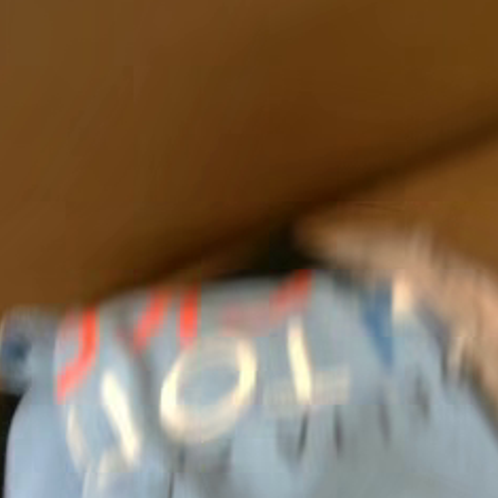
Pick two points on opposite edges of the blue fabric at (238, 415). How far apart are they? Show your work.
Real size ≈ 19.0 cm
Edges: (18, 415), (484, 415)
Apparent size = 484 - 18 = 466 px
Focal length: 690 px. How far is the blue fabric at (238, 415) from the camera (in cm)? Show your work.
Depth = focal length · real size / apparent size = 690 · 19.0 / 466 = 28.1 cm
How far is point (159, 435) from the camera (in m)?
0.274
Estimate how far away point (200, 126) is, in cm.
37.5
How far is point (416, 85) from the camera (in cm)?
41.3
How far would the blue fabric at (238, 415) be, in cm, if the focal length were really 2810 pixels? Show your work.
Depth = focal length · real size / apparent size = 2810 · 19.0 / 466 = 114.6 cm
